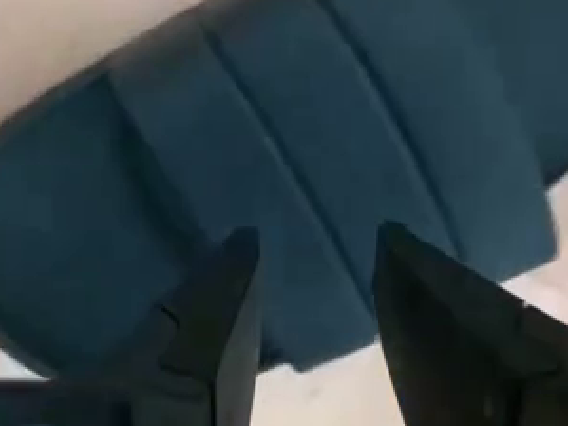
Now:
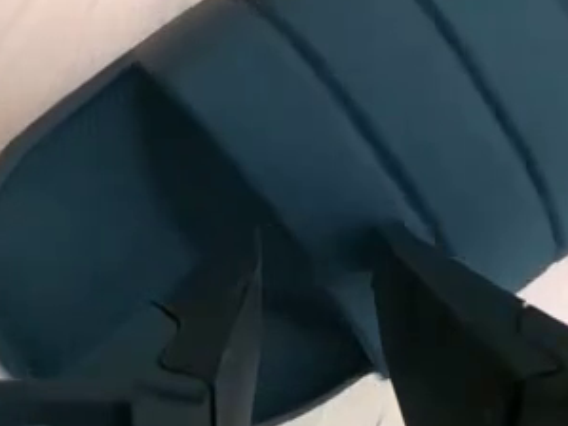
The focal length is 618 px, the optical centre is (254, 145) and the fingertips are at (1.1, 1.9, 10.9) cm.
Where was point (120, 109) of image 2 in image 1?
[96, 113]
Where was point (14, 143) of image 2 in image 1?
[5, 122]
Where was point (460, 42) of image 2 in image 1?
[398, 105]
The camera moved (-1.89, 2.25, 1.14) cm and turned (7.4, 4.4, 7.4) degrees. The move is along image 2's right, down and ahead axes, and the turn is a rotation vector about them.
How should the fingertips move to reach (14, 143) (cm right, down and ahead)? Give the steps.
Same point in image 1: (5, 122)
Lens distortion: small
Without the rotation = (5, 122) rotated by (-7.4, -4.4, -7.4) degrees = (-50, 239)
Shift in y = 239 - 143 = 96 px
Pixels from centre = 239 - 145 = 94 px
Depth = (focal length * move down - pixels from centre * move ahead) / shift = (618 * 2.25 - 94 * 1.14) / 96 = (1390.5 - 107.16) / 96 = 1283.34 / 96 = 13.4 cm
Right of the camera = (x - centre x) * depth / focal length = (14 - 254) * 13.4 / 618 = -5.2 cm
Down from the camera = (y - centre y) * depth / focal length = (143 - 145) * 13.4 / 618 = 0.0 cm
From the fingertips = (right, down, depth) - fingertips = (-5.2, 0.0, 13.4) - (1.1, 1.9, 10.9) = (-6.3, -1.9, 2.5) cm
Between the fingers? no
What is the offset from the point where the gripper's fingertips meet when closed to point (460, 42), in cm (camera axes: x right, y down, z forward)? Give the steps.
Same point in image 1: (398, 105)
Lens distortion: small
Without the rotation = (398, 105) rotated by (-7.4, -4.4, -7.4) degrees = (348, 170)
Shift in y = 170 - 42 = 128 px
Pixels from centre = 170 - 145 = 25 px
Depth = (focal length * move down - pixels from centre * move ahead) / shift = (618 * 2.25 - 25 * 1.14) / 128 = (1390.5 - 28.5) / 128 = 1362 / 128 = 10.6 cm
Right of the camera = (x - centre x) * depth / focal length = (460 - 254) * 10.6 / 618 = 3.5 cm
Down from the camera = (y - centre y) * depth / focal length = (42 - 145) * 10.6 / 618 = -1.8 cm
From the fingertips = (right, down, depth) - fingertips = (3.5, -1.8, 10.6) - (1.1, 1.9, 10.9) = (2.4, -3.7, -0.3) cm
Between the fingers? no
